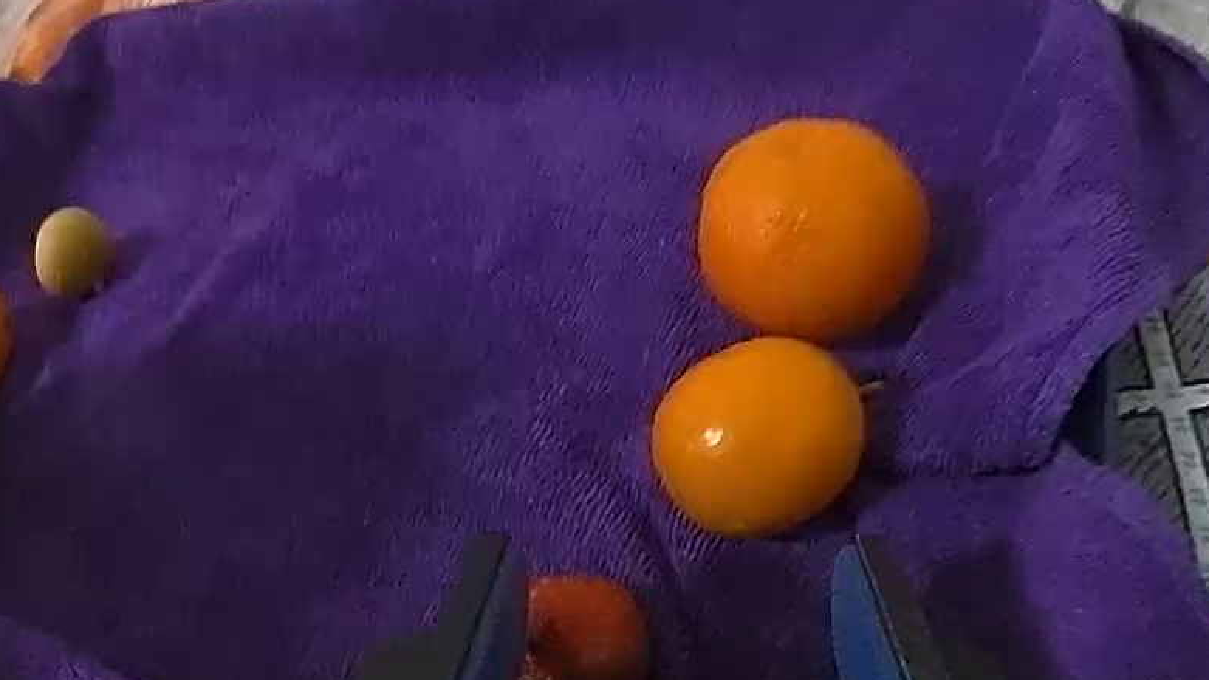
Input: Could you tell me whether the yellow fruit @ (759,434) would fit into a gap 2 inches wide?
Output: Yes
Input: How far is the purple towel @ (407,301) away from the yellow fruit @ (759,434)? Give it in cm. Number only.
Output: 10.1
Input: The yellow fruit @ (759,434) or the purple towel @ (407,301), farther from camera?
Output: purple towel
